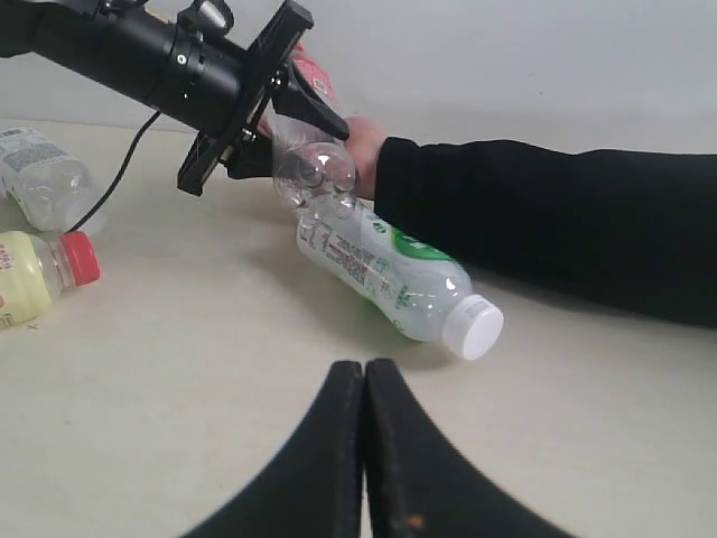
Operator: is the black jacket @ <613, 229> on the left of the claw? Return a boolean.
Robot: False
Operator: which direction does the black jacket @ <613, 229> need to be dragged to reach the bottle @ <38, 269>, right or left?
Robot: left
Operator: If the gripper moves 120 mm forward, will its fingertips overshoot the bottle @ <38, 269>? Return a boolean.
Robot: False
